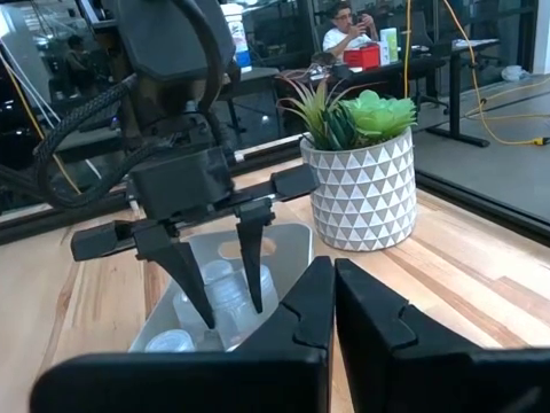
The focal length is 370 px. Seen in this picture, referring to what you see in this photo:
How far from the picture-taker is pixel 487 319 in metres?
0.305

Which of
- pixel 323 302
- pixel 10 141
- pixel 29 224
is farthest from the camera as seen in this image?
pixel 10 141

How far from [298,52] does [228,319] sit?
351.7 cm

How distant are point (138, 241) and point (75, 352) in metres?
0.191

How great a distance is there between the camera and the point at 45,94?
316.1cm

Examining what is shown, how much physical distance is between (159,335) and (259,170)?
1.772 ft

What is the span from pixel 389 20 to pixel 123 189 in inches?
129.42

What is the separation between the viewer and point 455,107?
3.193m

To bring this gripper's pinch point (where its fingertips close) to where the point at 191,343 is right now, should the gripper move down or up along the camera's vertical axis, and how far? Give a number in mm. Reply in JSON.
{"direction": "down", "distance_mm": 81}

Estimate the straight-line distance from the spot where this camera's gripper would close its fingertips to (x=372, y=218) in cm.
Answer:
31.9

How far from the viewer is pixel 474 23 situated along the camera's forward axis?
3.850 metres

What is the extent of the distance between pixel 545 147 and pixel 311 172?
3.263 metres

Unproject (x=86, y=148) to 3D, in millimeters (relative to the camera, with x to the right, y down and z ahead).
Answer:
(-608, -188, 1246)

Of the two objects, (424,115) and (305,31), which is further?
(424,115)

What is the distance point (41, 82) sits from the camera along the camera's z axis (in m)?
3.129

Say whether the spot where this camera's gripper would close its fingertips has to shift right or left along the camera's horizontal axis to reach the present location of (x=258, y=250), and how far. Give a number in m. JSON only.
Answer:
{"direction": "left", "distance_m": 0.031}

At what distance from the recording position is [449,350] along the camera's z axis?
0.054 metres

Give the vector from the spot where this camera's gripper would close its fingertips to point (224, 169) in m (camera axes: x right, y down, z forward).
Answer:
(-0.050, -0.042, 0.126)

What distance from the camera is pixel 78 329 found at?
415 millimetres

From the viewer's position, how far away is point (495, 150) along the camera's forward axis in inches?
113.14

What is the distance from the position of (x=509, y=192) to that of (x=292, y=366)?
2680mm

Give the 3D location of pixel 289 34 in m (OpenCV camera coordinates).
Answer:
(0.137, -1.568, 3.398)

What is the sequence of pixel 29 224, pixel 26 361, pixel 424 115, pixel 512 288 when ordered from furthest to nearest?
1. pixel 424 115
2. pixel 29 224
3. pixel 26 361
4. pixel 512 288

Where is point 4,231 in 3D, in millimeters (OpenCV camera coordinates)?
(-481, 44, 692)

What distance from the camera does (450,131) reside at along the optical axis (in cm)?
325.7

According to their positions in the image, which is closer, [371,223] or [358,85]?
[371,223]

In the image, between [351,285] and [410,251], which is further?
[410,251]
